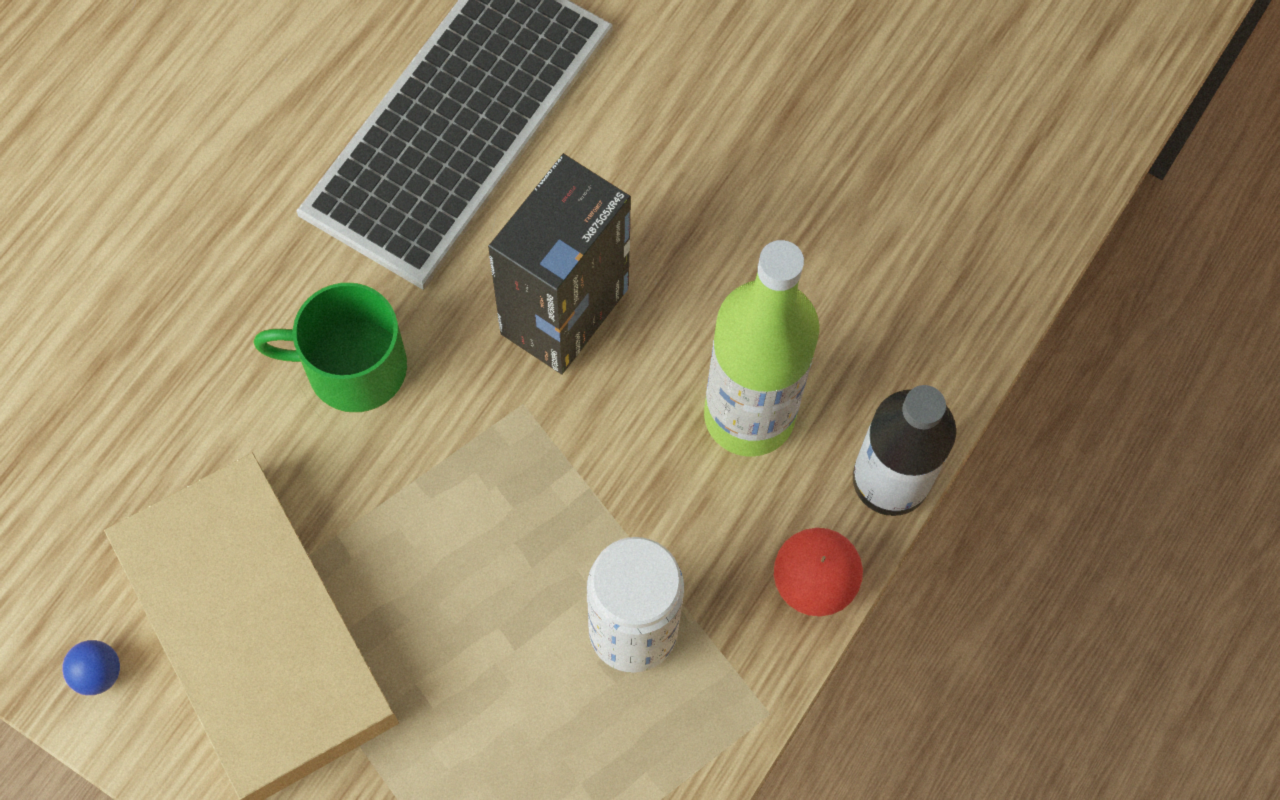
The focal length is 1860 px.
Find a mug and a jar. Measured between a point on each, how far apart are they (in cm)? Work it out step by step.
Mug: at (344, 346), depth ≈ 155.4 cm
Jar: at (634, 604), depth ≈ 132.6 cm
Difference in the image plane ≈ 30.9 cm
Depth difference = 155.4 - 132.6 = 22.8 cm
Distance = √(difference in the image plane² + depth difference²) = √(30.9² + 22.8²) = 38.4 cm
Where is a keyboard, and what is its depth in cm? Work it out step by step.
Pixel: (452, 130)
Opposite edges: (398, 78), (515, 163)
Size in pixels = √((515 - 398)² + (163 - 78)²) = 145 px
True size ≈ 13.3 cm
Distance from the camera = focal length · true size / size in pixels = 1860 · 13.3 / 145 = 170.6 cm
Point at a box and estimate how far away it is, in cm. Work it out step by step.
Pixel: (250, 629)
Opposite edges: (178, 491), (322, 766)
Size in pixels = √((322 - 178)² + (766 - 491)²) = 310 px
True size ≈ 24.7 cm
Distance from the camera = focal length · true size / size in pixels = 1860 · 24.7 / 310 = 148.2 cm
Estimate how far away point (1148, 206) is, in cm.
241.5
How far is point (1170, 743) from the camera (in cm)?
216.9
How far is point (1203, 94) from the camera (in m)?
2.232
